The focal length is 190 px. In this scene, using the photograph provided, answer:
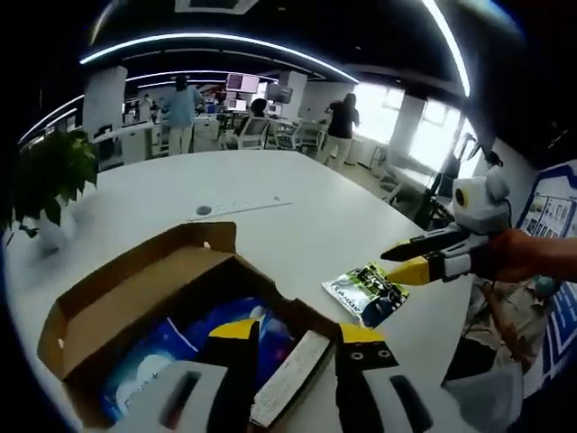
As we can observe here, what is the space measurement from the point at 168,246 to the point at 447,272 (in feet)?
1.278

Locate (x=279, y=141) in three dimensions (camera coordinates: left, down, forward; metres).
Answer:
(0.283, -1.505, 2.831)

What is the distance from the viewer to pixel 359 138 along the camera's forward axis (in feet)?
13.065

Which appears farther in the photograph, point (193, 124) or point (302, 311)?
point (193, 124)

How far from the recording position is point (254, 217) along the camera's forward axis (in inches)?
17.50

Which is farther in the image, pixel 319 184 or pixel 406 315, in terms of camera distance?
pixel 319 184

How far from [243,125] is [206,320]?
237.7 centimetres

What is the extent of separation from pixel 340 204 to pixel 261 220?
11.52 inches

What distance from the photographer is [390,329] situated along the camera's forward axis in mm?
267

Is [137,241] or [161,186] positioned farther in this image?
[161,186]

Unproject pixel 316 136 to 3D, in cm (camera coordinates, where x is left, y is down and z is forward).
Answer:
(-35.8, -169.8, 301.1)

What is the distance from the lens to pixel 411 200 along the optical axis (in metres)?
1.802

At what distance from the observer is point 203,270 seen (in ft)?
0.629

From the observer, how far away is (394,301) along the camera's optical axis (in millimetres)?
318

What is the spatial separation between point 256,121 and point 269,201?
2.019 metres

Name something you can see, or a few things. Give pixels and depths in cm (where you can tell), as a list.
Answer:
- blue soft pack (185, 347): 13.3 cm
- open cardboard shoe box (135, 289)
- potted plant (50, 171)

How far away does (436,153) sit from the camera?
3.008 metres

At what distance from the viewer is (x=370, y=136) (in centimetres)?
389.6
